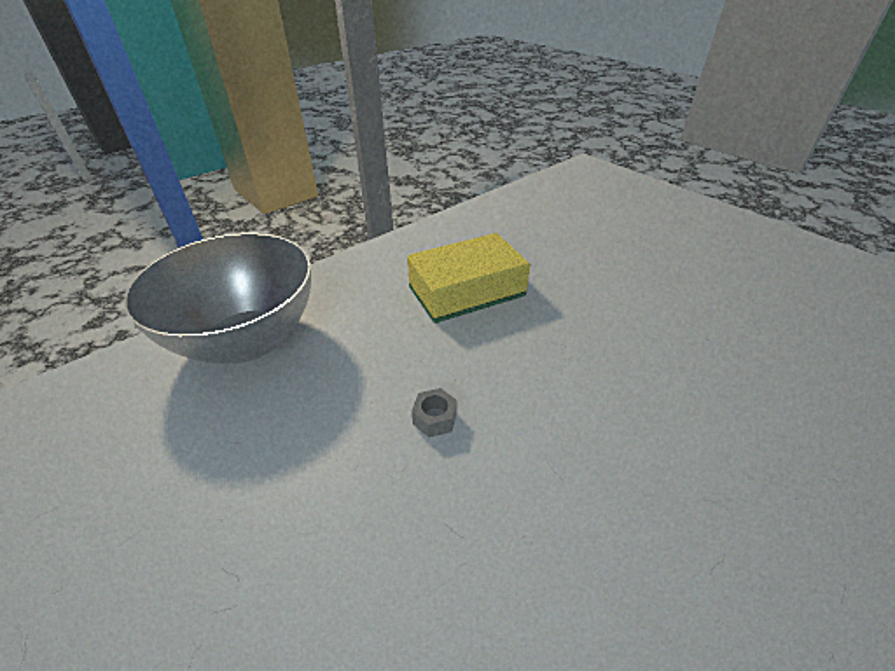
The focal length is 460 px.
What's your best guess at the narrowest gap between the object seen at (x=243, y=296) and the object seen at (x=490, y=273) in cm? 10.0
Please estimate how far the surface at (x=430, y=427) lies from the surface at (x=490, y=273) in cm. 17.2
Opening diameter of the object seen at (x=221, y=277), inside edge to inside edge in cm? 14.4
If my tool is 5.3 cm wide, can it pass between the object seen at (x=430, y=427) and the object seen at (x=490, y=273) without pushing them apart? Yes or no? Yes
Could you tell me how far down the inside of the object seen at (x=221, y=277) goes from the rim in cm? 6.6
